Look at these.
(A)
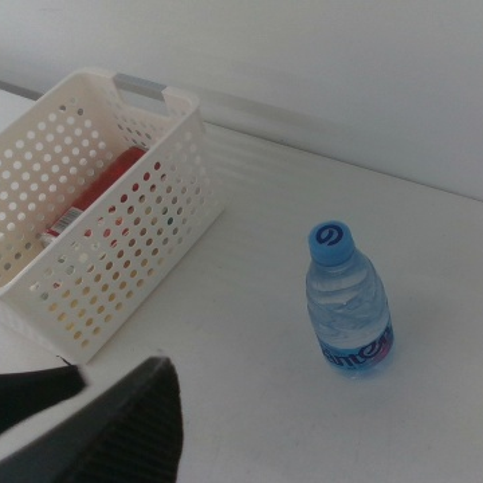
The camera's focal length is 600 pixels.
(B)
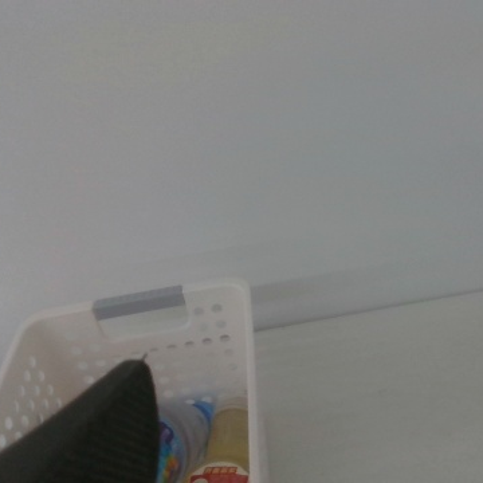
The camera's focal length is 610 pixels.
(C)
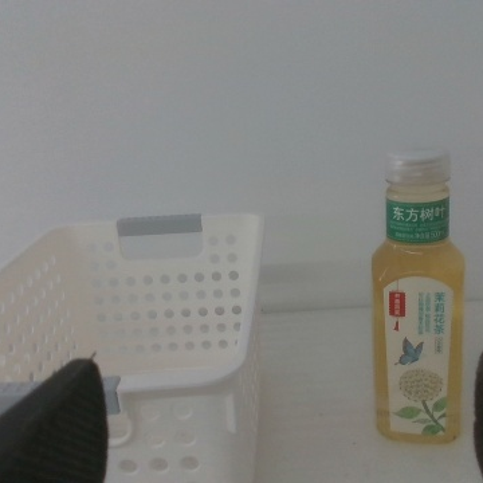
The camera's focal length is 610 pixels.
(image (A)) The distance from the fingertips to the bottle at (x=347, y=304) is 334mm.
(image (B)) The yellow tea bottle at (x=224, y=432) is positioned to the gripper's left.
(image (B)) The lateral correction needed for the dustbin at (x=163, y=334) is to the left.
